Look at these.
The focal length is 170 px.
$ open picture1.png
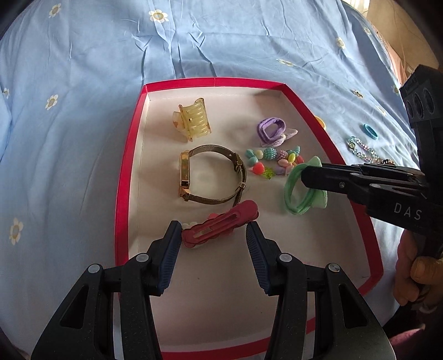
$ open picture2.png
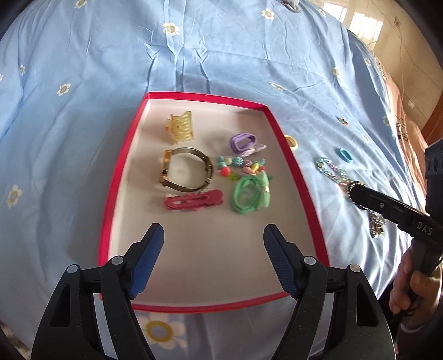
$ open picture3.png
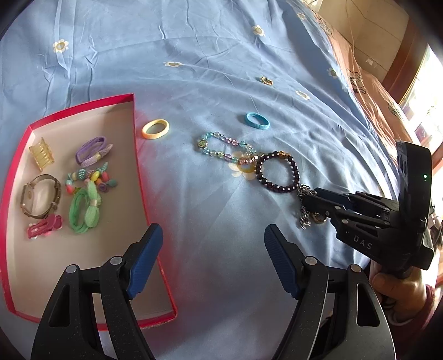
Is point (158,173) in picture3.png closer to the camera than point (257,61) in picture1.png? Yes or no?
Yes.
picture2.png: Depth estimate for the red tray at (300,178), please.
196 millimeters.
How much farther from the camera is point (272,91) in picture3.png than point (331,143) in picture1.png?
147 millimeters.
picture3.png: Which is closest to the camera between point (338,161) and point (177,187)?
Point (177,187).
